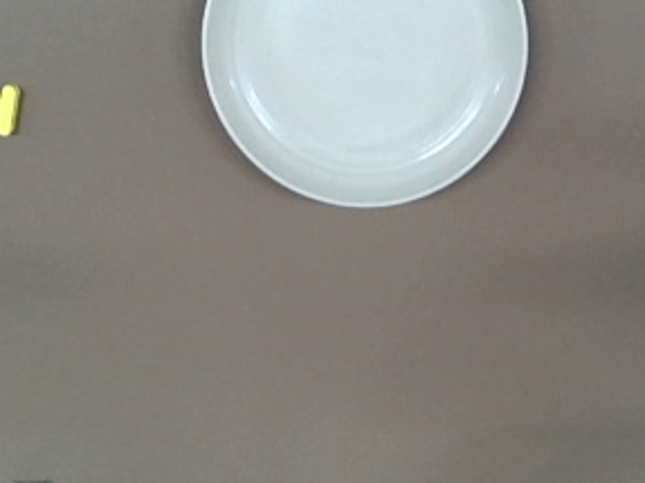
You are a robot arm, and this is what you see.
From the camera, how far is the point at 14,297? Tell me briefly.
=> From where the picture was taken, the point at 14,297 is about 62.5cm away.
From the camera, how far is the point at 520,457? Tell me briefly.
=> From where the picture was taken, the point at 520,457 is about 63.9cm away.
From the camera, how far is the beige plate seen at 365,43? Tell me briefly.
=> From where the picture was taken, the beige plate seen at 365,43 is about 54.1cm away.
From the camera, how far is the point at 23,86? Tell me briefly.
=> From where the picture was taken, the point at 23,86 is about 57.2cm away.
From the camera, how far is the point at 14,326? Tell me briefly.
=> From where the picture was taken, the point at 14,326 is about 63.3cm away.
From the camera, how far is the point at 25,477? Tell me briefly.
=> From where the picture was taken, the point at 25,477 is about 67.6cm away.
